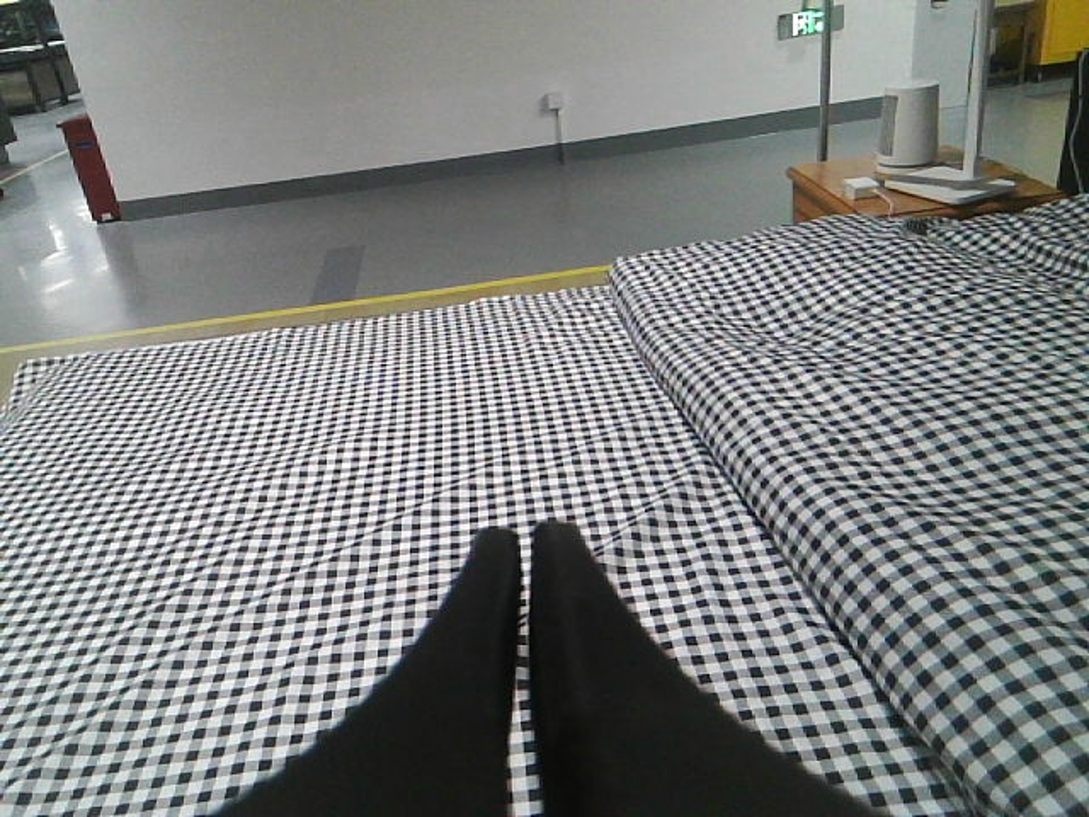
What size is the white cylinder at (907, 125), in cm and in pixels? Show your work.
Actual size: about 18.3 cm
Opposite edges: (906, 168), (910, 81)
Apparent size = sqrt((910 - 906)^2 + (168 - 81)^2) = 87 px
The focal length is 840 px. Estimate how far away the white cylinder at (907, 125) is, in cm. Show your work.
Distance from the camera = focal length * actual size / apparent size = 840 * 18.3 / 87 = 176.7 cm
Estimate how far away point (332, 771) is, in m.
0.06
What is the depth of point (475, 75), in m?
4.60
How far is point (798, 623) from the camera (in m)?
0.71
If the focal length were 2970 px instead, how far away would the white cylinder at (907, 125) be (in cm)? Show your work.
Distance from the camera = focal length * actual size / apparent size = 2970 * 18.3 / 87 = 624.7 cm
